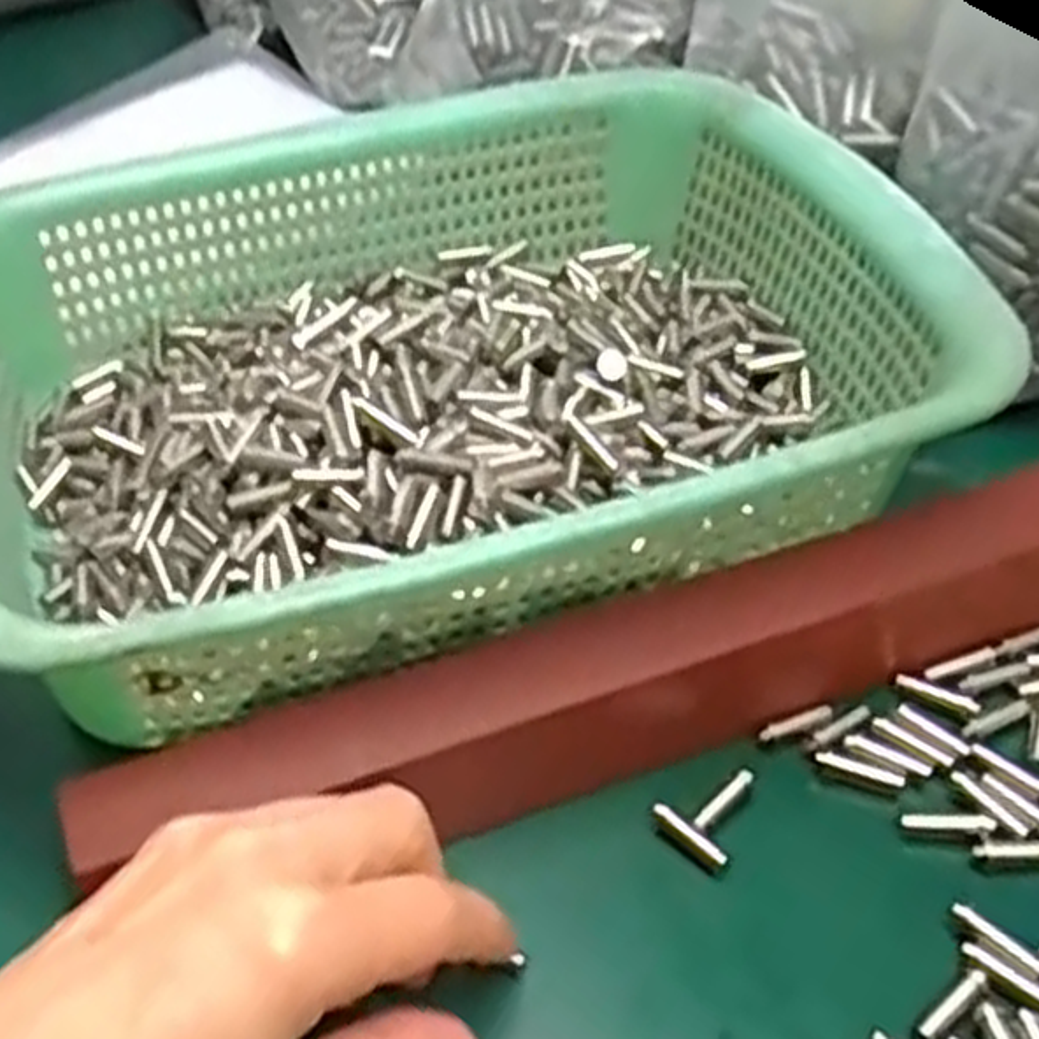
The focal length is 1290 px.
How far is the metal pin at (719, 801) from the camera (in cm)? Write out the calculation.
Opposite edges: (753, 771), (696, 830)
Physical size ≈ 2.0 cm
Apparent size = √((753 - 696)² + (830 - 771)²) = 82 px
Depth = focal length × physical size / apparent size = 1290 × 2.0 / 82 = 31.5 cm
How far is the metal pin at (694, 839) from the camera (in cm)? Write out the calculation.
Opposite edges: (651, 808), (725, 868)
Physical size ≈ 2.3 cm
Apparent size = √((725 - 651)² + (868 - 808)²) = 95 px
Depth = focal length × physical size / apparent size = 1290 × 2.3 / 95 = 31.2 cm
